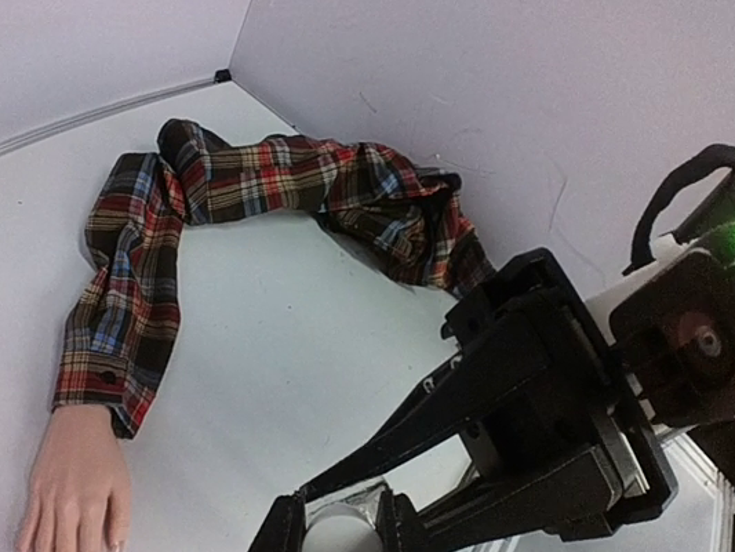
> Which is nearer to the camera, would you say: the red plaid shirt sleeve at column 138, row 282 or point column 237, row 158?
The red plaid shirt sleeve at column 138, row 282.
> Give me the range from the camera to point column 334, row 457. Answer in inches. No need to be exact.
18 in.
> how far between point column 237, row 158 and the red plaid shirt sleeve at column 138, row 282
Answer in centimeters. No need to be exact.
19 cm.
